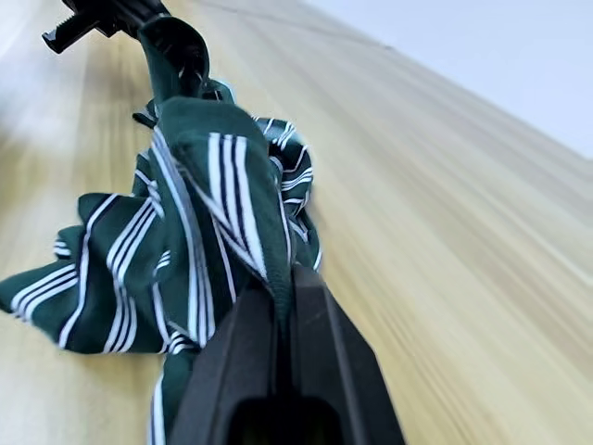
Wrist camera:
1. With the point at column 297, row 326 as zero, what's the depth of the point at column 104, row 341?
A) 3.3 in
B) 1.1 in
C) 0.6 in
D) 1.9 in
D) 1.9 in
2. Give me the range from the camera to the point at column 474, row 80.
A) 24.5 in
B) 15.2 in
A) 24.5 in
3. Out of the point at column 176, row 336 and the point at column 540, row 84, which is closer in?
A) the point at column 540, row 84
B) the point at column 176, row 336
B) the point at column 176, row 336
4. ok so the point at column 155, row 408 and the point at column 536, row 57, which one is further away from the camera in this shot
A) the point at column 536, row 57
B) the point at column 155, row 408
A) the point at column 536, row 57
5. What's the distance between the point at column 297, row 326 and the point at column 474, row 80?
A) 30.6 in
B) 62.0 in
A) 30.6 in
